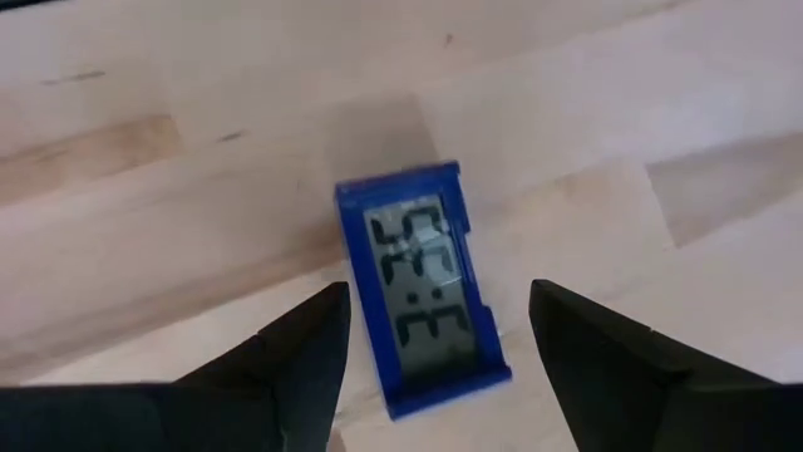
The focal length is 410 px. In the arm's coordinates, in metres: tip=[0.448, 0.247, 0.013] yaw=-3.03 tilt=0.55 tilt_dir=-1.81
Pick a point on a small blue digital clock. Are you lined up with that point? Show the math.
Small blue digital clock: at (436, 347)
Where the gripper would land: (449, 295)
Gap right in the image ≈ -0.003 m
Gap up in the image ≈ -0.013 m
Image right, in the arm's axes = (cos(yaw), sin(yaw)) = (cos(-3.03), sin(-3.03)) = (-0.994, -0.111)
Image up, in the arm's axes = (-sin(yaw), cos(yaw)) = (0.111, -0.994)
Move = gap right × image right + gap up × image up = -0.003 × (-0.994, -0.111) + (-0.013) × (0.111, -0.994) = (0.002, 0.013) m
New position = tip + move = (0.448, 0.247) + (0.002, 0.013) = (0.450, 0.260) m
Length of the move = √(0.002² + 0.013²) = 0.013 m
Lined up (within 0.02 m)? 0.013 < 0.02, so yes
